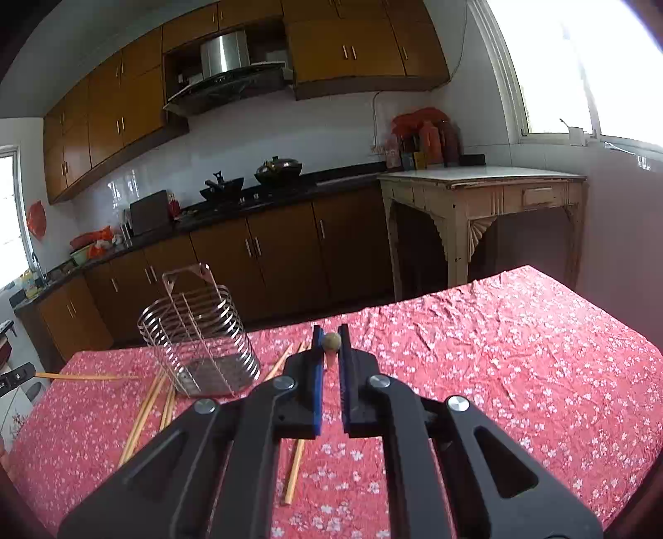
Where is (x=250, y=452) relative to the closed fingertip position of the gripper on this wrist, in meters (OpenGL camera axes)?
(-0.019, -0.005, 0.084)

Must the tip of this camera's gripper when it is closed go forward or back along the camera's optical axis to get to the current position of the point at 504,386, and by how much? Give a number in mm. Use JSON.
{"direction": "forward", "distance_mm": 99}

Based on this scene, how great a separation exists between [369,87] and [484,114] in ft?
2.814

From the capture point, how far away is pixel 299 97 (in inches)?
60.59

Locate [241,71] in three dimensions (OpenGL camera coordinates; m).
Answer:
(-0.542, 1.213, -1.129)

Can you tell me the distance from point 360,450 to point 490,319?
0.945 ft

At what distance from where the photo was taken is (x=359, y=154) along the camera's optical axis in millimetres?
1828

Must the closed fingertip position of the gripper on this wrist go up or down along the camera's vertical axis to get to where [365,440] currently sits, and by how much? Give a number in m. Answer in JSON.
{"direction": "down", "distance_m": 0.138}

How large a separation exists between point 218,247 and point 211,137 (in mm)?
971

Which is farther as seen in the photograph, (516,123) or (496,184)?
(516,123)

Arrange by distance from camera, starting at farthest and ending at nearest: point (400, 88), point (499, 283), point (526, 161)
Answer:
1. point (400, 88)
2. point (526, 161)
3. point (499, 283)

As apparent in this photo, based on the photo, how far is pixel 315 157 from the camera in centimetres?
180.4

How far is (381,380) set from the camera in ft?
0.242

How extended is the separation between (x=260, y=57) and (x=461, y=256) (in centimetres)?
203.5

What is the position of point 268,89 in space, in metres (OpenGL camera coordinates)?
(-0.458, 1.338, -1.493)

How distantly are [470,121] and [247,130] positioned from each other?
163.7cm

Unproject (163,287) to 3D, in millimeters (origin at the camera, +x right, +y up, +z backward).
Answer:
(-1106, -108, -1422)

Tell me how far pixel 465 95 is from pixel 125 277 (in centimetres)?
268.7

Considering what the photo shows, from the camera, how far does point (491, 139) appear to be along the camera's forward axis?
47.92 inches

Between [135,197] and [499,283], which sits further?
[135,197]

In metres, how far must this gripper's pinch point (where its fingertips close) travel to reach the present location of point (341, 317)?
0.323

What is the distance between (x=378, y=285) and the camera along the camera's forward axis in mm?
1605

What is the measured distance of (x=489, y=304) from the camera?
38.7cm

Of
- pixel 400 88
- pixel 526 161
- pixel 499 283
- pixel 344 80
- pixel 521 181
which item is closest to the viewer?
pixel 499 283

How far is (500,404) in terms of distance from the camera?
0.208m

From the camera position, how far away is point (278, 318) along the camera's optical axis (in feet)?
5.274
